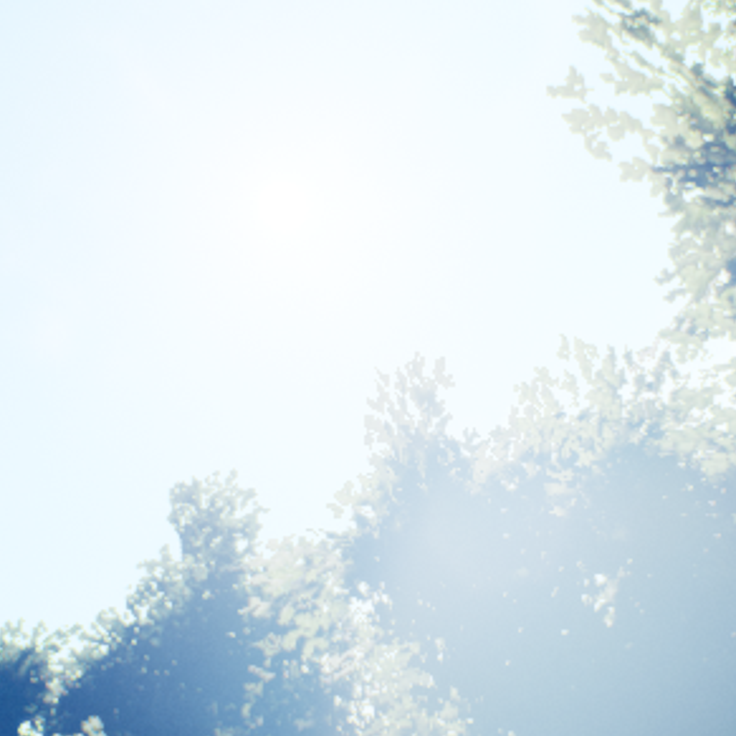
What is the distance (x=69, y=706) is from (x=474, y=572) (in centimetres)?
3965

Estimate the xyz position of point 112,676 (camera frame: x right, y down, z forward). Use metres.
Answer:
(-12.56, 15.69, 40.64)

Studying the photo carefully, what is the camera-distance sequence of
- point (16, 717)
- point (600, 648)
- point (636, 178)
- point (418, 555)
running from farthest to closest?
point (16, 717) → point (418, 555) → point (600, 648) → point (636, 178)

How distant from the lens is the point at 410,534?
8245 mm

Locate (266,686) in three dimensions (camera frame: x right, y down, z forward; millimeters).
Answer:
(-4812, 15887, 39095)

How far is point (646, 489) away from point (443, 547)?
7.80 feet

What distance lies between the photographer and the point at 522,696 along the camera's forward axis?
7218 mm

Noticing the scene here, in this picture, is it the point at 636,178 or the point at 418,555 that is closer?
the point at 636,178

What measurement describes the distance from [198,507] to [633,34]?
1804 inches

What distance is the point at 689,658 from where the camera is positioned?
253 inches

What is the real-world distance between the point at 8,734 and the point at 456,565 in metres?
44.4

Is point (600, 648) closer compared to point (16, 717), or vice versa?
point (600, 648)

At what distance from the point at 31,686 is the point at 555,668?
41.3m

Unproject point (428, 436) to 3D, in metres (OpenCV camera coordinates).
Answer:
(0.74, 0.83, 9.16)

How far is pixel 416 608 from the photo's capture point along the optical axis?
25.7 ft

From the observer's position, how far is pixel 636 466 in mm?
6571

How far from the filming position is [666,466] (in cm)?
662

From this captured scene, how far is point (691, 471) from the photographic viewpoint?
722cm

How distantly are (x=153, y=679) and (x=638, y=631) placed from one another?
4650cm

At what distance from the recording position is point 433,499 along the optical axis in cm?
797

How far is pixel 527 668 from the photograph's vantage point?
755cm

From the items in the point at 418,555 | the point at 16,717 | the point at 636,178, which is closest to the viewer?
the point at 636,178
